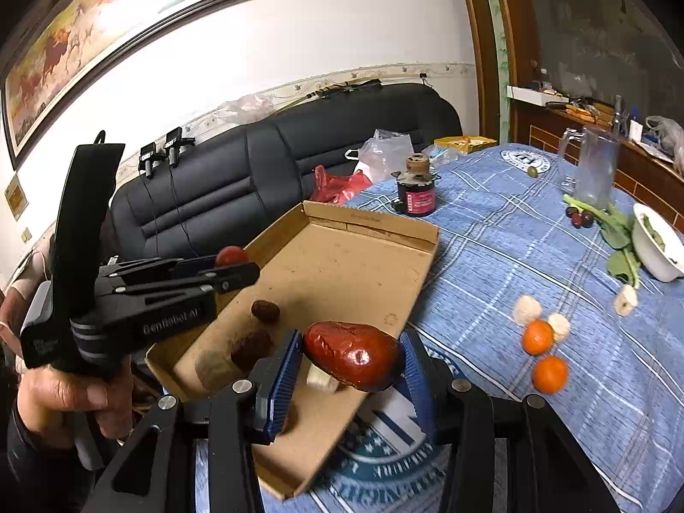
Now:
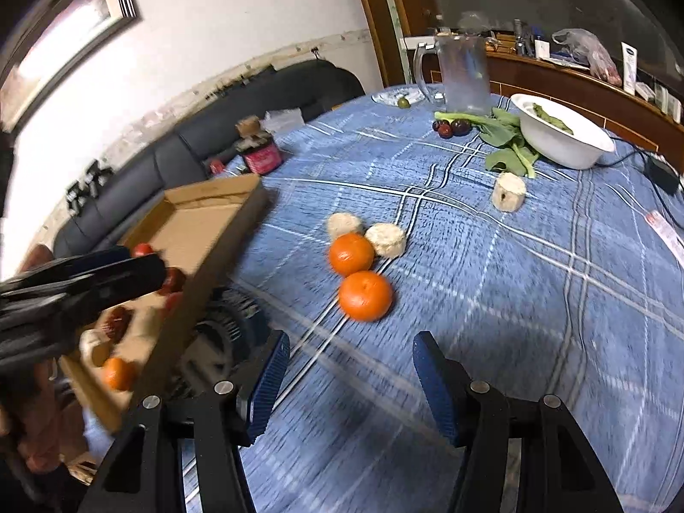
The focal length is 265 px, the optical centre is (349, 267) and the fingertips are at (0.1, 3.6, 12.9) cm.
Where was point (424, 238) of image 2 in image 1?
[577, 330]
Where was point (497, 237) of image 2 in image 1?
[621, 341]
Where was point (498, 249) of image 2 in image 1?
[621, 350]
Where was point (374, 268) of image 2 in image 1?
[550, 351]
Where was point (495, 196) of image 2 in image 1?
[617, 302]
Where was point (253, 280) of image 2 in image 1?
[444, 339]
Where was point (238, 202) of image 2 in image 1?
[401, 242]
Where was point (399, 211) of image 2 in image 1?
[561, 302]
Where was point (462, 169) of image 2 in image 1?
[597, 271]
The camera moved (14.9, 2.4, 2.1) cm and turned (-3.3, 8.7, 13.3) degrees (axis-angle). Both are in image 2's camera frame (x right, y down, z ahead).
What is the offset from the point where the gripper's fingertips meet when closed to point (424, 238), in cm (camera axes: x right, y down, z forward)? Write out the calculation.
In image 1: (577, 330)
Lens distortion: too large to triangulate
Depth by eye ≈ 20.6 cm
Right of the camera ≈ 6.0 cm
Down from the camera ≈ -2.3 cm
Offset = (right, down, depth) − fingertips = (6.0, -2.3, 20.6) − (0.1, 3.6, 12.9) = (5.9, -5.9, 7.7) cm
Between the fingers? no
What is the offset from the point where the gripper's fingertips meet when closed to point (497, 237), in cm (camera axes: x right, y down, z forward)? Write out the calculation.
In image 1: (621, 341)
Lens distortion: too large to triangulate
Depth by eye ≈ 17.0 cm
Right of the camera ≈ 10.8 cm
Down from the camera ≈ -2.2 cm
Offset = (right, down, depth) − fingertips = (10.8, -2.2, 17.0) − (0.1, 3.6, 12.9) = (10.7, -5.8, 4.1) cm
Between the fingers? no
